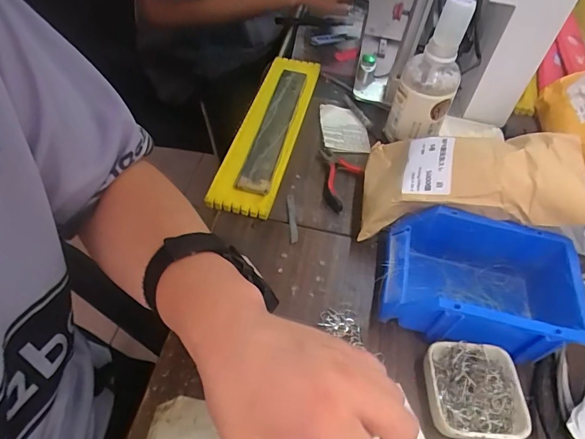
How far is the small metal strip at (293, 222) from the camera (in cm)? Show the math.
Edge pixels: (289, 194), (294, 243)
Real size ≈ 6.1 cm
Size in the image = √((294 - 289)² + (243 - 194)²) = 49 px
Focal length ≈ 410 px
Depth = focal length × real size / size in the image = 410 × 6.1 / 49 = 51.0 cm
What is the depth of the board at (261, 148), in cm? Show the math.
Edge pixels: (290, 59), (235, 213)
Real size ≈ 24.0 cm
Size in the image = √((290 - 235)² + (213 - 59)²) = 164 px
Depth = focal length × real size / size in the image = 410 × 24.0 / 164 = 60.0 cm
